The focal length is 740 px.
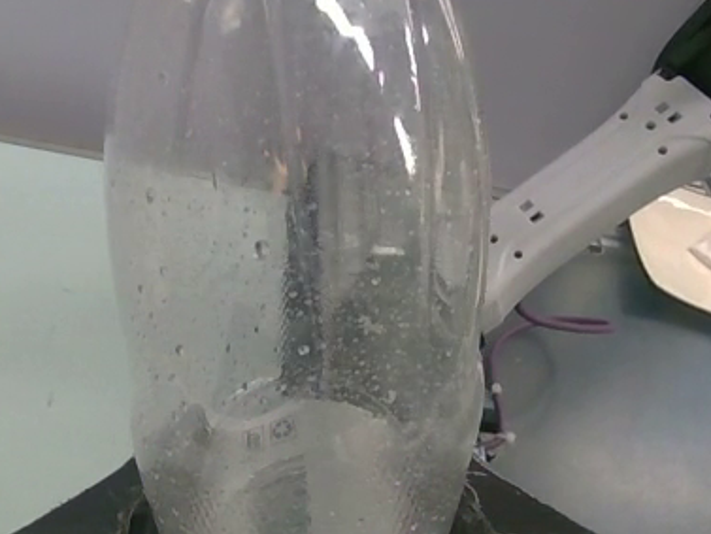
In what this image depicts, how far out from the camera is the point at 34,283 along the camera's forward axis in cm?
56.4

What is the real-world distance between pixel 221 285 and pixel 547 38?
67.9 cm

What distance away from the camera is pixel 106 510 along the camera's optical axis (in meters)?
0.091

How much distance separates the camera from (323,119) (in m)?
0.089

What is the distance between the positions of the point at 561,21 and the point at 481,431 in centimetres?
37.7

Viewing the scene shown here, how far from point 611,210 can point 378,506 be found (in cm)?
37.3

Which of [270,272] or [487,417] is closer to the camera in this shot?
[270,272]

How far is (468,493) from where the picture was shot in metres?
0.100

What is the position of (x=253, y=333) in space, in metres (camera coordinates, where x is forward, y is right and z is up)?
(0.090, -0.013, -0.008)

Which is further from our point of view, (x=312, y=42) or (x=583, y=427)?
(x=583, y=427)

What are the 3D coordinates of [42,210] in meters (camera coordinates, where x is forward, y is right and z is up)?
(0.619, -0.266, 0.048)

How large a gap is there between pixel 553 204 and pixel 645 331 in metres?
0.352

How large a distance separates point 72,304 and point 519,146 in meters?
0.474

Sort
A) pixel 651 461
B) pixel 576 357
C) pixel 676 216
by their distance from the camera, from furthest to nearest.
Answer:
1. pixel 676 216
2. pixel 576 357
3. pixel 651 461

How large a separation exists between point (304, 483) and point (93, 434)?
0.446m

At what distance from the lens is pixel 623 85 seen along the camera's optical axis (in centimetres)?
74.5

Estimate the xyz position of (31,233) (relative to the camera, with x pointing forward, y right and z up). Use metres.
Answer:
(0.599, -0.268, 0.028)

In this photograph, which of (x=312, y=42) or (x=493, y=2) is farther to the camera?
(x=493, y=2)

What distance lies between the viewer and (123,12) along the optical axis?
25.80 inches

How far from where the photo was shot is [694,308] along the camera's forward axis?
0.759m

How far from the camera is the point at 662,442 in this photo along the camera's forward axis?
636 mm

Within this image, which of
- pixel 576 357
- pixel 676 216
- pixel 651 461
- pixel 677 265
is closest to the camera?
pixel 651 461

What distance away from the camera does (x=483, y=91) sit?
74.1cm
